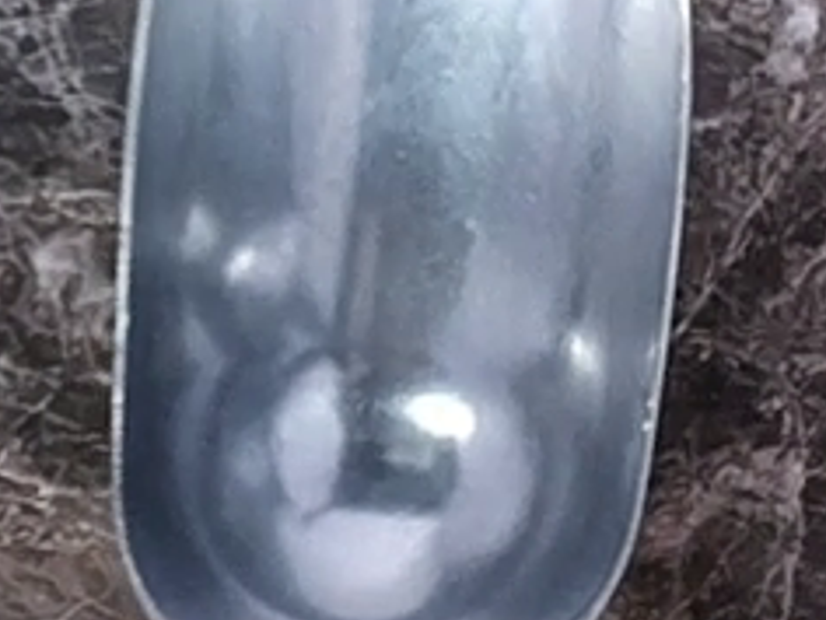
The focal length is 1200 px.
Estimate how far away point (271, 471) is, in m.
0.13
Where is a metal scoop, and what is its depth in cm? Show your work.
Position in the image: (414, 54)
Endpoints: (117, 383), (654, 431)
Apparent size = √((654 − 117)² + (431 − 383)²) = 539 px
Actual size ≈ 5.8 cm
Depth = focal length × actual size ÷ apparent size = 1200 × 5.8 ÷ 539 = 12.9 cm
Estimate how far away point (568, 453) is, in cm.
12.6
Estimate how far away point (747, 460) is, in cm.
16.0
